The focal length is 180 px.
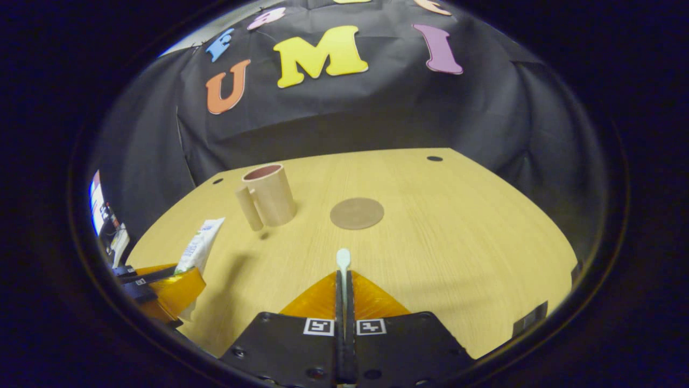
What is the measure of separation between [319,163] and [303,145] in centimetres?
13.7

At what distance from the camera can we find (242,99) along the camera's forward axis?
545mm

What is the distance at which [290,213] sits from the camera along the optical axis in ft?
0.988

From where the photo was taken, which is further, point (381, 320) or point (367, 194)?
point (367, 194)

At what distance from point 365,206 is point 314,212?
96 mm

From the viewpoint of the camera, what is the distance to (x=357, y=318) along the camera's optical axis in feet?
0.246

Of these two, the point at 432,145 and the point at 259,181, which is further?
the point at 432,145

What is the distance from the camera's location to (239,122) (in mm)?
596

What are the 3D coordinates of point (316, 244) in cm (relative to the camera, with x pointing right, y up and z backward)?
(-4.5, -7.8, -24.2)

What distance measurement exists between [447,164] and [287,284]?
539 millimetres

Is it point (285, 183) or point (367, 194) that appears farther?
point (367, 194)

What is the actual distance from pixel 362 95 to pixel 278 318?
26.05 inches

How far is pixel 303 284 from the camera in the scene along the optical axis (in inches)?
7.09

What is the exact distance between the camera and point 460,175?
1.284 feet

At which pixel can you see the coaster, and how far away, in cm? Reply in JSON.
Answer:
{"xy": [357, 213], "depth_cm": 29.8}

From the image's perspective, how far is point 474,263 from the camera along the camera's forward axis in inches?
6.48

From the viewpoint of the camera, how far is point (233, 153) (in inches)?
26.74

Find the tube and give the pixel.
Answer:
(197,247)

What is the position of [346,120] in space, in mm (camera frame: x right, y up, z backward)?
(-1, 318, -572)

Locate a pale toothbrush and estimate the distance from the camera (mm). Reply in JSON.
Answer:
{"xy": [343, 263], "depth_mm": 140}

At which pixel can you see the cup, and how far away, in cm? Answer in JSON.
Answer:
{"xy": [267, 195], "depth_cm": 26.5}
